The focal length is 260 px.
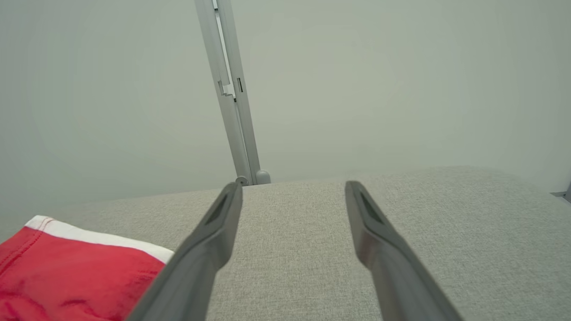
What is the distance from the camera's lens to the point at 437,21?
22.89 inches

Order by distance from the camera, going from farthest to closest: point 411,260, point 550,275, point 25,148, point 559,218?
point 25,148 → point 559,218 → point 550,275 → point 411,260

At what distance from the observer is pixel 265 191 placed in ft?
1.330

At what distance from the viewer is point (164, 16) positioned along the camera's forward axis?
57.6 cm

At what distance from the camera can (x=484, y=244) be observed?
26.0cm

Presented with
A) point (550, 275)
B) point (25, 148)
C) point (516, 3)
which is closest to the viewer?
point (550, 275)

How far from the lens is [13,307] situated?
0.172 metres

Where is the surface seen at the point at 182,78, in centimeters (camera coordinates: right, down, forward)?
(-24.6, -19.5, 63.0)

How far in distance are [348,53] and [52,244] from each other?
24.31 inches

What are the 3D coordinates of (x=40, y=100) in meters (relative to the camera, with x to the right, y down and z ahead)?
(-0.628, -0.155, 0.652)

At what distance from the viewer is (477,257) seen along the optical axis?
0.802 ft

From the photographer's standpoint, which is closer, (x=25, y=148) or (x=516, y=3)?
(x=516, y=3)

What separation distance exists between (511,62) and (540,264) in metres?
0.585

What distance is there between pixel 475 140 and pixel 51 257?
0.861m

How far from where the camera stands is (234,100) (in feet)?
2.167

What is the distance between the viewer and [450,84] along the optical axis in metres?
0.636

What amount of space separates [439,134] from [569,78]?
33.0 cm

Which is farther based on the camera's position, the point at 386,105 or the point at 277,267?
the point at 386,105

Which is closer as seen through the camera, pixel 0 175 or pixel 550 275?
pixel 550 275

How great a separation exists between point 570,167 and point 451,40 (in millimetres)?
538

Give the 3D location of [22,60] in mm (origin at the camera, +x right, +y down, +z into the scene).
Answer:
(-639, -244, 610)

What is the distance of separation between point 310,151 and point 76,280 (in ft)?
1.936

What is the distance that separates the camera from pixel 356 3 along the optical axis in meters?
0.572
